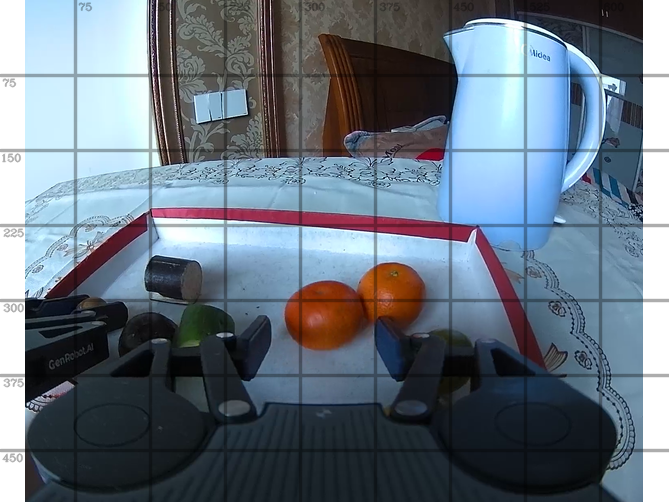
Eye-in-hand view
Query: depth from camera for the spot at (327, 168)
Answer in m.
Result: About 0.480 m.
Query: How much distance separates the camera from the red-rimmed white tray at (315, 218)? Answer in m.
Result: Maybe 0.254 m.
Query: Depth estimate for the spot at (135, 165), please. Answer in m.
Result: Close to 0.748 m.
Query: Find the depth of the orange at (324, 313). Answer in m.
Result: I'd estimate 0.156 m.
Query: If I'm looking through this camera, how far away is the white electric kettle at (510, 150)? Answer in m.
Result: It's about 0.242 m away.
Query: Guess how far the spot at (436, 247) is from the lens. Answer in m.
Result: I'd say 0.243 m.
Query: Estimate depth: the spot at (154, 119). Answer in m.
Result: Approximately 0.694 m.
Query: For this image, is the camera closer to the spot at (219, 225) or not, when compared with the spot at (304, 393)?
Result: no
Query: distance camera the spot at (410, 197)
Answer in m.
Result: Roughly 0.375 m.
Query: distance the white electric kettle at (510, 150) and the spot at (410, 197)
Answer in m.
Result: Just about 0.153 m.
